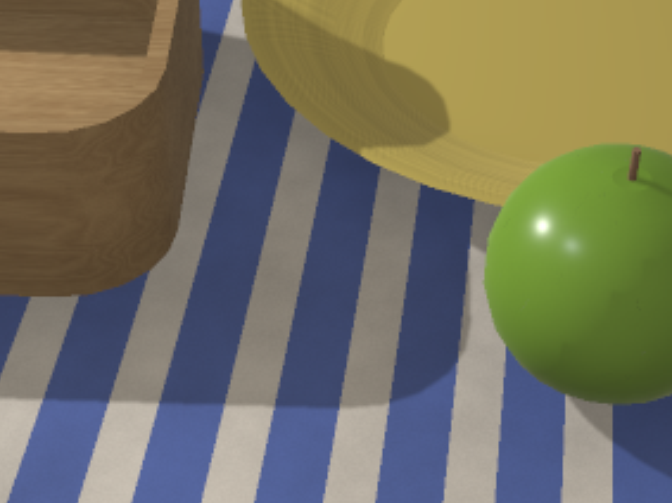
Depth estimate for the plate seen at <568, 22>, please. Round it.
around 65 centimetres
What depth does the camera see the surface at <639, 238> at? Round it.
around 46 centimetres
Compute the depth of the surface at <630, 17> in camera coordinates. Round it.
around 66 centimetres
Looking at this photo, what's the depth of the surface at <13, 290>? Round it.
around 54 centimetres
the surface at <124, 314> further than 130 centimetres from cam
no
